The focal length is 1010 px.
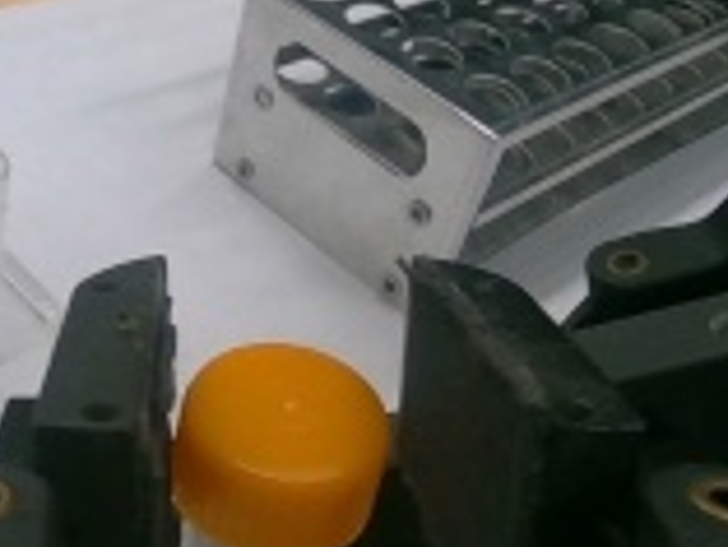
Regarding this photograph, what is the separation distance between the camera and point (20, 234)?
0.319 m

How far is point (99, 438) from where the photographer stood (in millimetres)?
74

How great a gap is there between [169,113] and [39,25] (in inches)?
3.13

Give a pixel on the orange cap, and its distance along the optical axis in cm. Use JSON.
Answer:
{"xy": [280, 447], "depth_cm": 9.4}

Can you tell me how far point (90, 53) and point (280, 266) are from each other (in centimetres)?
14.3

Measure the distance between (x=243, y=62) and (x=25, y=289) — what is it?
0.543 ft

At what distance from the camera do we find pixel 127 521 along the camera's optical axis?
2.97 inches

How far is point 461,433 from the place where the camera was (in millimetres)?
89

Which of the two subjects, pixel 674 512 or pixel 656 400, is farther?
pixel 656 400

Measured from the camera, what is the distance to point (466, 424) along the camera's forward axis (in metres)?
0.088

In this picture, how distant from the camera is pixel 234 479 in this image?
0.300 ft

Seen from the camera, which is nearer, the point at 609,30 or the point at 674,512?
the point at 674,512

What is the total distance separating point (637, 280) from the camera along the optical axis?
0.138 meters

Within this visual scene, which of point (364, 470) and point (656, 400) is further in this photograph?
point (656, 400)

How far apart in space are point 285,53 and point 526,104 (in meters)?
0.080

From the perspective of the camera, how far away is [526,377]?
80mm

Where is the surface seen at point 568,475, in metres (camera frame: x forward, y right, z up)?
(0.076, 0.014, -0.015)

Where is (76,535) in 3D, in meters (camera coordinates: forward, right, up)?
(0.075, -0.022, -0.020)
